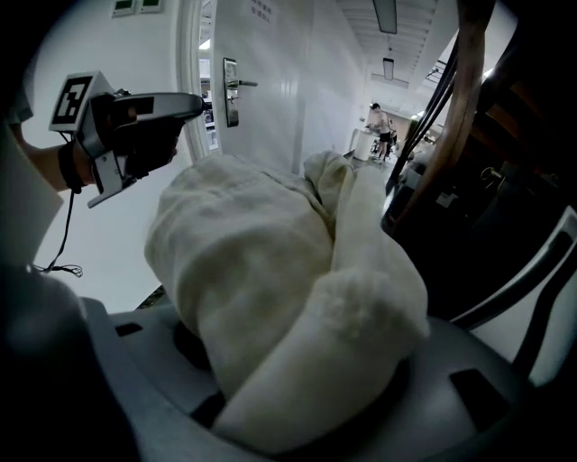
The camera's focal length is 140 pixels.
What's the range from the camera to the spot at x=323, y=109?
Estimated at 1303 millimetres.
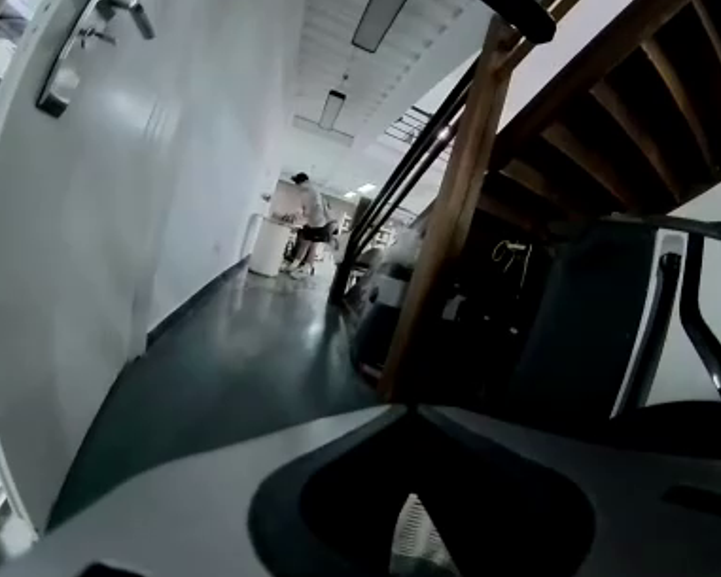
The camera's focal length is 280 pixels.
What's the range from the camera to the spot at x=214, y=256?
Estimated at 2278 millimetres.
